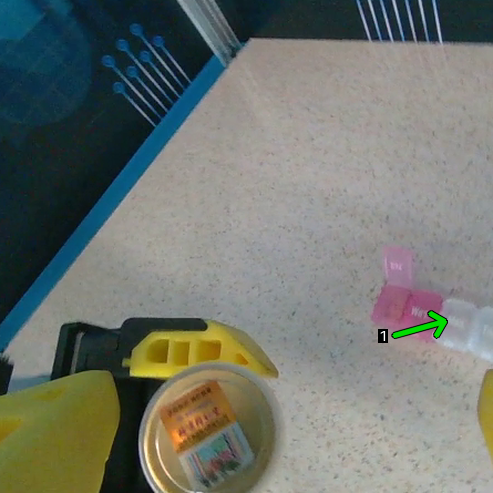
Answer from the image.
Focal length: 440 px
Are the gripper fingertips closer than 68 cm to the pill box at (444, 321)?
Yep
